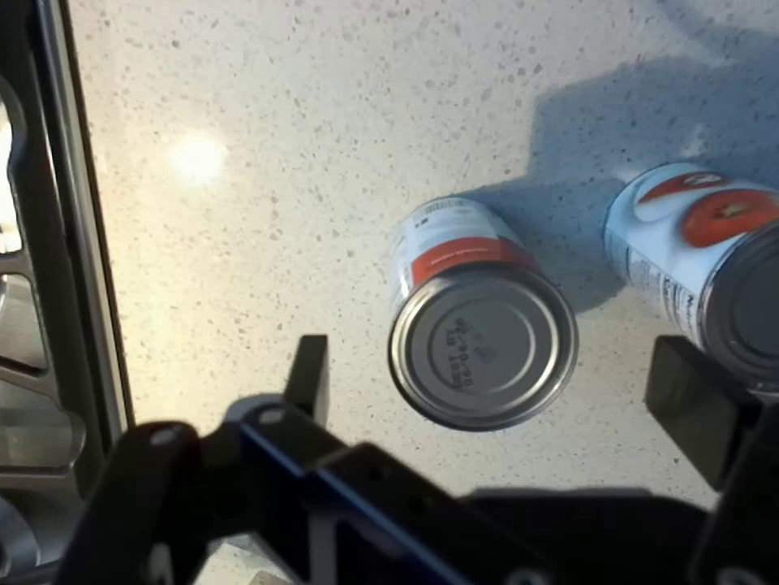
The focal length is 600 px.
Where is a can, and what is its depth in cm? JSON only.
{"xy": [484, 340], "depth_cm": 23.3}
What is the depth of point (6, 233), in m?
0.360
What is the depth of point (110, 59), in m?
0.298
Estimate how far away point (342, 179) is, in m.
0.320
